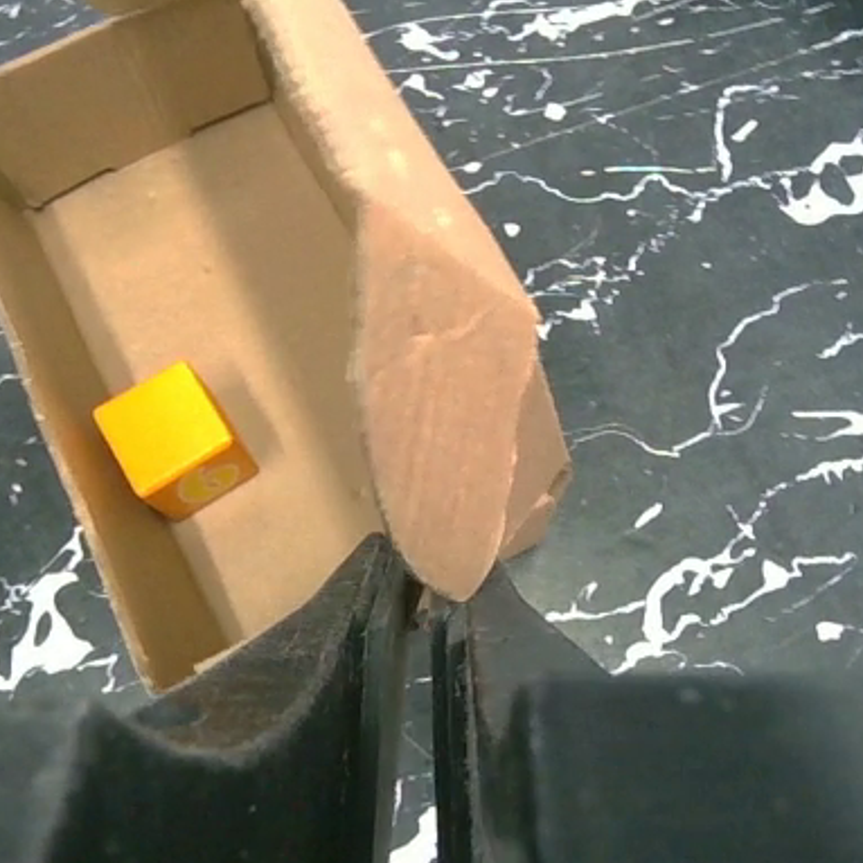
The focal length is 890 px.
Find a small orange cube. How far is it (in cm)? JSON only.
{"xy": [181, 454], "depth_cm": 23.1}
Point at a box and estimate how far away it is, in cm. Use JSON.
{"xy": [201, 181], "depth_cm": 29.1}
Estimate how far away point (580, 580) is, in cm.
25.3
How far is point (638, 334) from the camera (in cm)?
27.7
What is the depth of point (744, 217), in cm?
29.0
